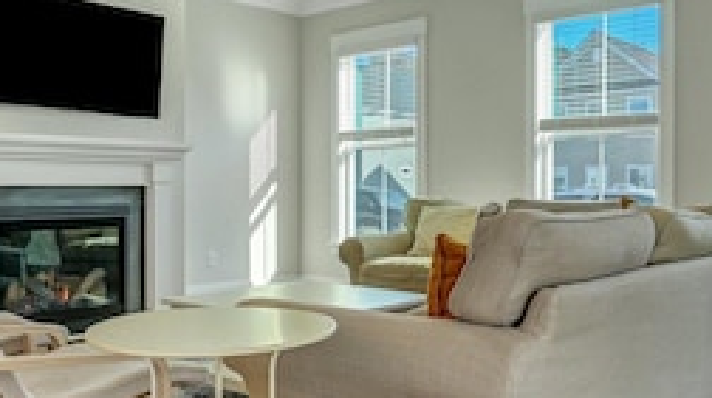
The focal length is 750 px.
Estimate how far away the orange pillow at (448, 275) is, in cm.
191.4
